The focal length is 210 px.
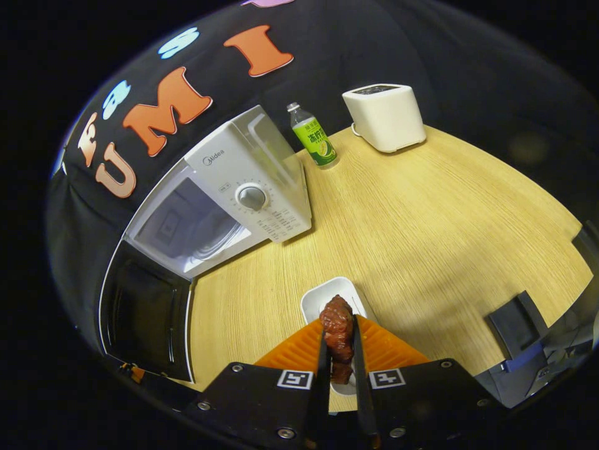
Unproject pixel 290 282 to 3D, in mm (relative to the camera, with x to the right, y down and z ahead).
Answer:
(-16, 99, 292)

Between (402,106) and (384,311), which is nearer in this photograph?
(384,311)

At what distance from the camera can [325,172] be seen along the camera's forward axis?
43.9cm

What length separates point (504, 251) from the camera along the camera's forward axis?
134mm

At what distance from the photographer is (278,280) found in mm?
307

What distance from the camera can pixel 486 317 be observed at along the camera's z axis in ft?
0.362

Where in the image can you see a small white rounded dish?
[327, 294]

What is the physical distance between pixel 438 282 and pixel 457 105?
718 millimetres

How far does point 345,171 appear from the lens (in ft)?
1.309

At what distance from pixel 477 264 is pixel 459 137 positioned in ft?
2.310

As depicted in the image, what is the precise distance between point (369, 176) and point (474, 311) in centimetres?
31.0

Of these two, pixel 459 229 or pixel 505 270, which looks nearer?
pixel 505 270

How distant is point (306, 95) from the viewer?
1.662ft

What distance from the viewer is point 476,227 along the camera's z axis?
176 mm

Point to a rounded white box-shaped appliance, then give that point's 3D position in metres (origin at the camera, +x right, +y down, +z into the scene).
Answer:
(384, 117), at (0.141, -0.226, 0.287)

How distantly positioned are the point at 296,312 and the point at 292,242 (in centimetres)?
13.9

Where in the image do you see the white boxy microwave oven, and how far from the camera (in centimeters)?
[249,187], 26.0 centimeters

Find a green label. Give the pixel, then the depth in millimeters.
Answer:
(312,136), 382 millimeters

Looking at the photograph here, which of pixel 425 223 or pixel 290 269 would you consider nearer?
pixel 425 223

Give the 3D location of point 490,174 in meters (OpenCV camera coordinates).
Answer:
(0.298, -0.100, 0.196)

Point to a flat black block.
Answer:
(515, 322)

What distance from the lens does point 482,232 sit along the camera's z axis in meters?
0.166
